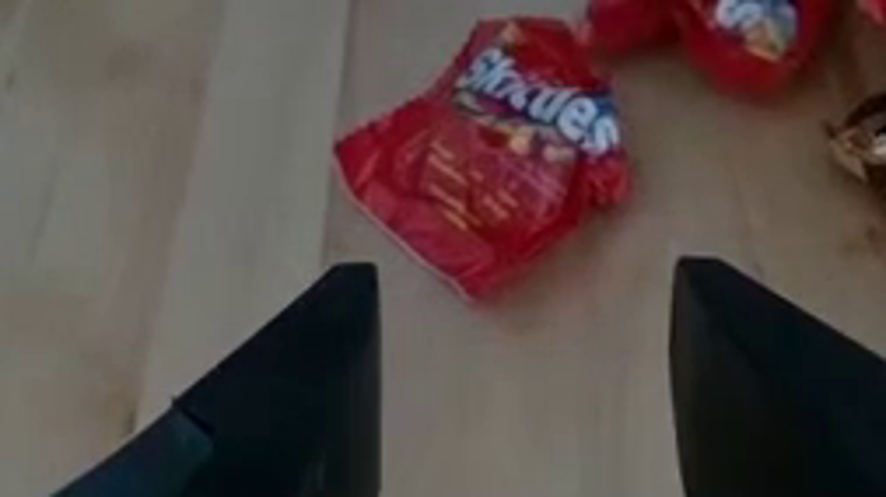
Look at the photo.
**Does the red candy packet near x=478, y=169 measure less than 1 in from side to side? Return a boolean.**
False

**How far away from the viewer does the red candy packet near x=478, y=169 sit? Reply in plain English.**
Seen from the camera, the red candy packet near x=478, y=169 lies at a depth of 0.278 m.

